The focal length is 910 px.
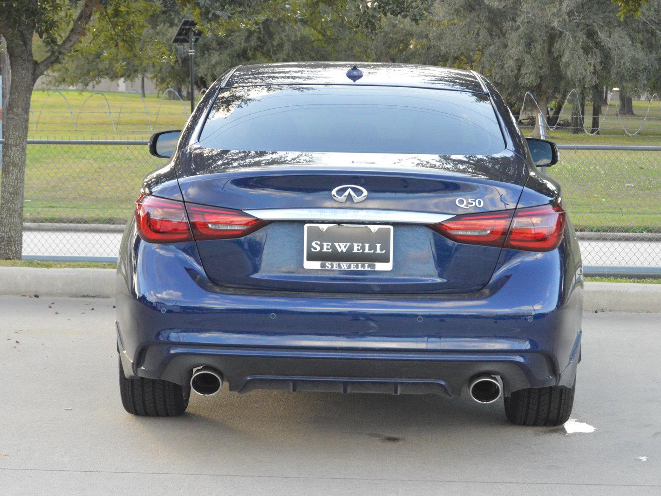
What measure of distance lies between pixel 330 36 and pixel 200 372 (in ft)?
98.3

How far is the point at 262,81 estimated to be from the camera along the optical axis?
483 cm

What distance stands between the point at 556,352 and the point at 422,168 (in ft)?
3.08

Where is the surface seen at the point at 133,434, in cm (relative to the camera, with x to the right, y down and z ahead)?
(-95, 89, 440)

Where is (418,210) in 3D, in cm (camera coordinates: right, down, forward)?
(35, -15, 361)

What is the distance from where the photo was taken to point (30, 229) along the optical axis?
12.4 m

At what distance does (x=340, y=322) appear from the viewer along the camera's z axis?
3.61 metres

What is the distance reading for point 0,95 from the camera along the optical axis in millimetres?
23826

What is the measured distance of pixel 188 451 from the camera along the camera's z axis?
13.7ft

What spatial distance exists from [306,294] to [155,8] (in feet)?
21.1

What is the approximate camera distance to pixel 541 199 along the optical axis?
12.4 feet

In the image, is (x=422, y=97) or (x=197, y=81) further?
(x=197, y=81)

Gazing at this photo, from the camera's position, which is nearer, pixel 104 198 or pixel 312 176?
pixel 312 176

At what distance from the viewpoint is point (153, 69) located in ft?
136

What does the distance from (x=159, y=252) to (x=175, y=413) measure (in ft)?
3.94

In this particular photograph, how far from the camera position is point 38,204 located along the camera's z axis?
13600 millimetres

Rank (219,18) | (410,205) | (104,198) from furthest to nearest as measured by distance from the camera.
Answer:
(104,198) > (219,18) > (410,205)

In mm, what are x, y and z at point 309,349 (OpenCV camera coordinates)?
(-83, 402, 3629)

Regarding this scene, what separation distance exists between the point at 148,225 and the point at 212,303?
45cm

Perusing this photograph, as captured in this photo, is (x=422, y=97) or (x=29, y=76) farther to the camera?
(x=29, y=76)

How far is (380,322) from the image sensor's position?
3601 mm

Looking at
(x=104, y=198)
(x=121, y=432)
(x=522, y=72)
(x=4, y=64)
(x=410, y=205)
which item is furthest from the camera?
(x=522, y=72)

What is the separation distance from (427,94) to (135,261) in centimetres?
177
